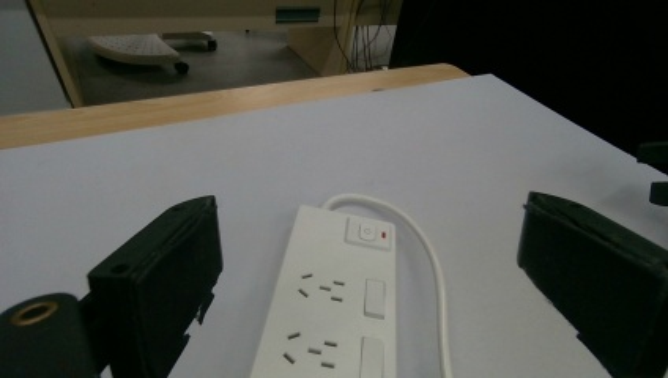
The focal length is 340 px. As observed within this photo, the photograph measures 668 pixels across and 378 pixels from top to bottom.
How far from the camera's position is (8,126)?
1.209ft

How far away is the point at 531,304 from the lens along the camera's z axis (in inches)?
11.29

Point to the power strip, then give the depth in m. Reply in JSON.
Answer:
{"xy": [331, 307], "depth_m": 0.229}

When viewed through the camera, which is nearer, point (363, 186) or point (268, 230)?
point (268, 230)

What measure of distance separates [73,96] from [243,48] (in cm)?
103.9

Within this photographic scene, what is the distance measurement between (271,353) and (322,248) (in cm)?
8.6

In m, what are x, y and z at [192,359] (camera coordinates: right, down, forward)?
(-0.090, 0.108, 0.215)

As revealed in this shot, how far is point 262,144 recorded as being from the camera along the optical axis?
0.39 metres

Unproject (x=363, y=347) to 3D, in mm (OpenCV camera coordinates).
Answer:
(18, 99, 213)

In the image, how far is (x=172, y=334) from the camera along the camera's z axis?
0.230 ft

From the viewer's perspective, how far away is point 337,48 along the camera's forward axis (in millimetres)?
1732

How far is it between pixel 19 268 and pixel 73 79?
1348 mm

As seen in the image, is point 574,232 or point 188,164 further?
point 188,164

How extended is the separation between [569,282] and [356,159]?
32.4 centimetres

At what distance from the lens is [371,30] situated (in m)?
1.78

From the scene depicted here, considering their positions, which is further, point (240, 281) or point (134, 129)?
point (134, 129)

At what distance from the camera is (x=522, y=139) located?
0.49 meters

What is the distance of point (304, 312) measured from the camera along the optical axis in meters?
0.22
